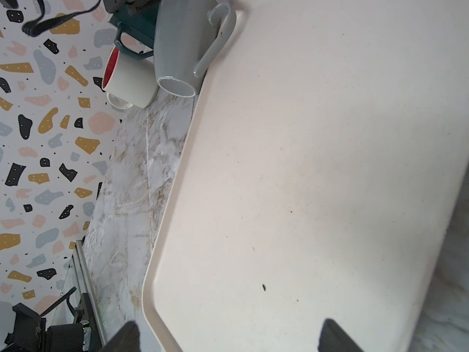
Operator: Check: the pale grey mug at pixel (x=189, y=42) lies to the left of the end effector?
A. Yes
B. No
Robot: A
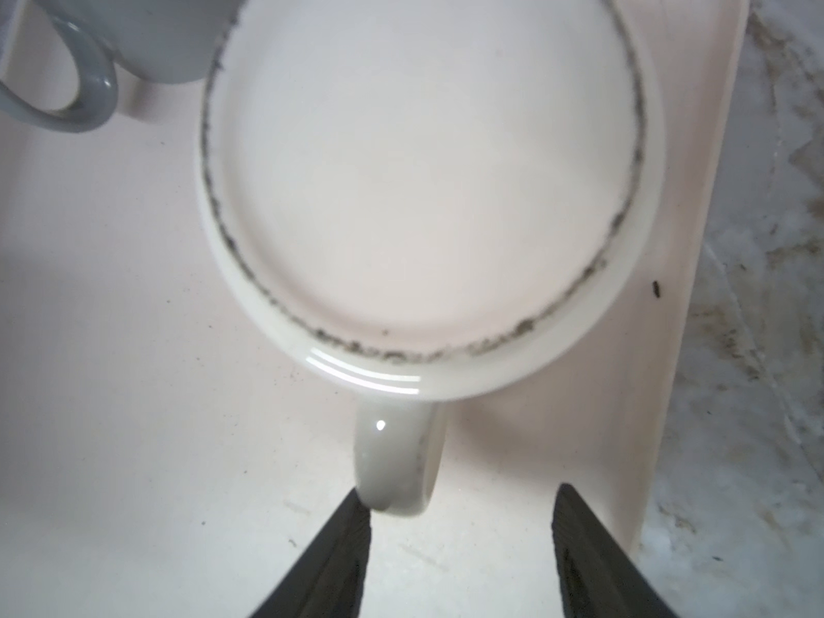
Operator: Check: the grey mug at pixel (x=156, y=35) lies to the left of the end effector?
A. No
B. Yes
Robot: B
